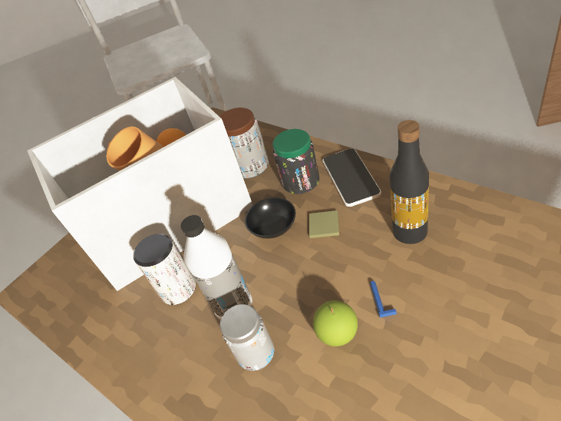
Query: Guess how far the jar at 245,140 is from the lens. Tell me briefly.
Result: Depth: 94.2 cm.
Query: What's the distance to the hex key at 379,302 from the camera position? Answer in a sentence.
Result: That's 74.4 cm.
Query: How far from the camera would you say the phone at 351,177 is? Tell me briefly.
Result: Approximately 94.3 cm.
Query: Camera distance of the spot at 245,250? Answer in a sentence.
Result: I'd estimate 88.3 cm.
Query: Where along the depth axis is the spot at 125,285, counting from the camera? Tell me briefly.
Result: Close to 88.4 cm.
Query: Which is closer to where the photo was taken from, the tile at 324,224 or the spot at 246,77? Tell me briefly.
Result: The tile at 324,224, I think.
